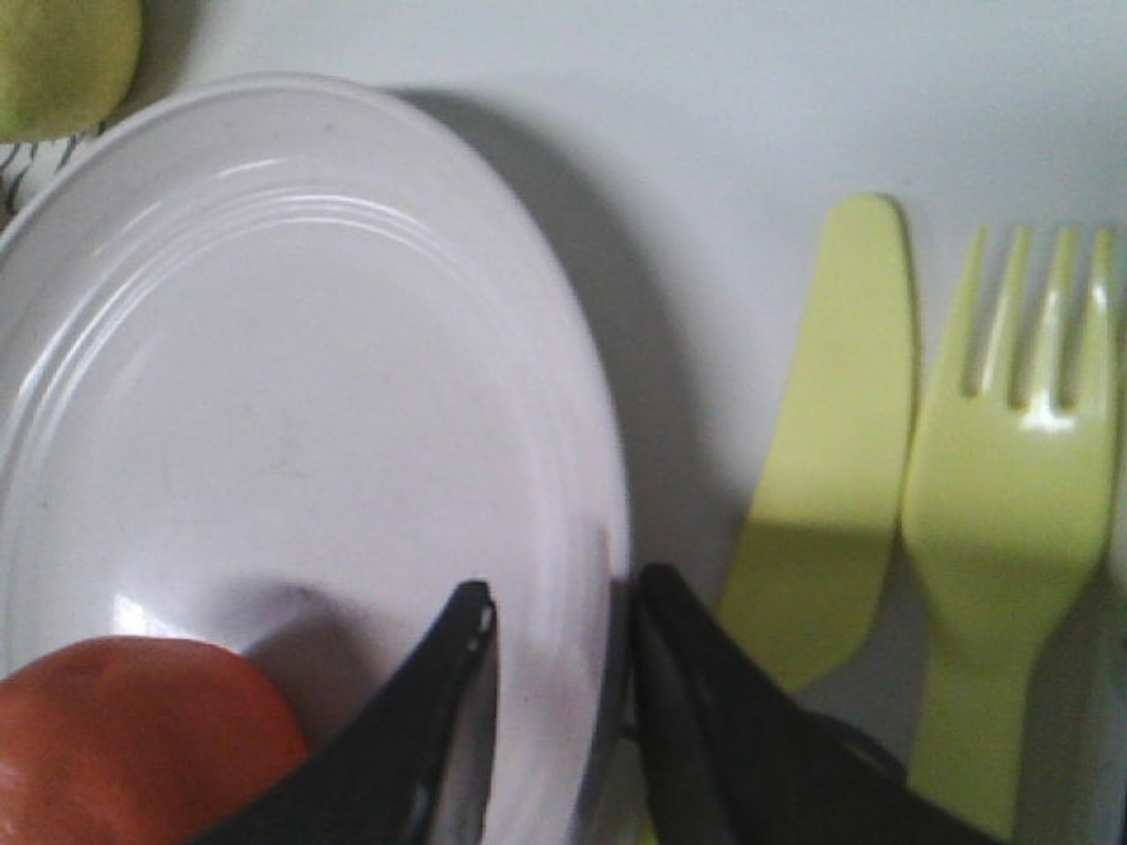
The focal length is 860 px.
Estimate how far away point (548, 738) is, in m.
0.141
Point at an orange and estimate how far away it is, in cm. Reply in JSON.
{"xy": [124, 742], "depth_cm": 13.0}
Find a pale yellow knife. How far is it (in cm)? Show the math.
Location: (837, 442)
Opposite edges: (777, 427), (906, 463)
Span in pixels = √((906 − 777)² + (463 − 427)²) = 134 px
True span ≈ 2.0 cm
Depth = focal length × true span / span in pixels = 860 × 2.0 / 134 = 12.8 cm
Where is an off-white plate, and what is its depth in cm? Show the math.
Location: (302, 389)
Opposite edges: (315, 78), (315, 736)
Span in pixels = 736 − 78 = 658 px
True span ≈ 12.8 cm
Depth = focal length × true span / span in pixels = 860 × 12.8 / 658 = 16.7 cm
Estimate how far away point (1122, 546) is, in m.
0.113
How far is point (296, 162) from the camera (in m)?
0.187
